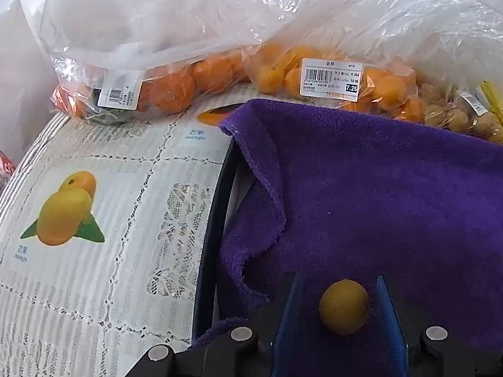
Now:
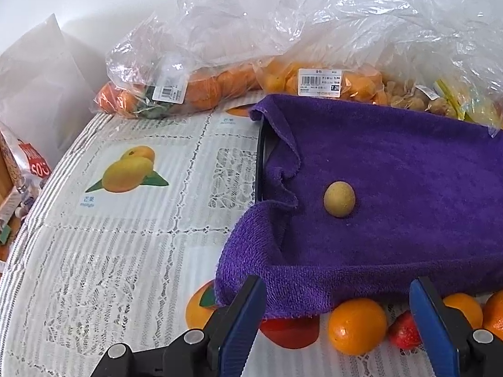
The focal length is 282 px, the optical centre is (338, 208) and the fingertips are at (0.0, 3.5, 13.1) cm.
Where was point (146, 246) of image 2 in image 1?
[76, 336]
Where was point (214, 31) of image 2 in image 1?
[177, 7]
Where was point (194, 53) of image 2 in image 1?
[152, 39]
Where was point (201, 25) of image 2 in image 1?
out of view
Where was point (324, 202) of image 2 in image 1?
[319, 308]
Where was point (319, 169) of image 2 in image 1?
[315, 229]
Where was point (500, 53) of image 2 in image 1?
out of view
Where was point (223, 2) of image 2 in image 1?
out of view
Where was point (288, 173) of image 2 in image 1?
[260, 248]
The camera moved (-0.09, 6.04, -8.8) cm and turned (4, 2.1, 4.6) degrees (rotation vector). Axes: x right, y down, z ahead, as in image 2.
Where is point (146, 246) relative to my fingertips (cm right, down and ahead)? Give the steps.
Match in image 1: (76, 336)
Lens distortion: too large to triangulate
Depth by eye ≈ 16.5 cm
Right of the camera ≈ -13.7 cm
Down from the camera ≈ 2.7 cm
Offset = (right, down, depth) - fingertips = (-13.7, 2.7, 16.5) - (0.0, 3.5, 13.1) = (-13.7, -0.8, 3.4) cm
If I closed now, would that point be between the fingertips? no
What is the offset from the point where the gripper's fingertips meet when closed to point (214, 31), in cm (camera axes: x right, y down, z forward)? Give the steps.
Match in image 1: (177, 7)
Lens distortion: too large to triangulate
Depth by eye ≈ 20.5 cm
Right of the camera ≈ -11.6 cm
Down from the camera ≈ -16.5 cm
Offset = (right, down, depth) - fingertips = (-11.6, -16.5, 20.5) - (0.0, 3.5, 13.1) = (-11.6, -20.0, 7.4) cm
If I closed now, would that point be between the fingertips? no
